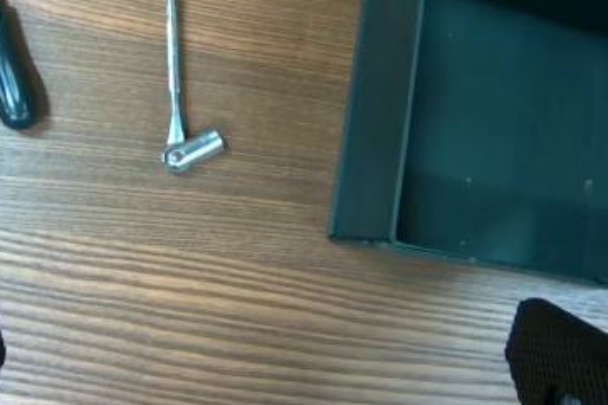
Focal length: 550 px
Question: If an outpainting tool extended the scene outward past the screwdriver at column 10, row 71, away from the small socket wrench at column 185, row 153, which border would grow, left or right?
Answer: left

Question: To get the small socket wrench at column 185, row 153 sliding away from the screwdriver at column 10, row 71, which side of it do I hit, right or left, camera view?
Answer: left

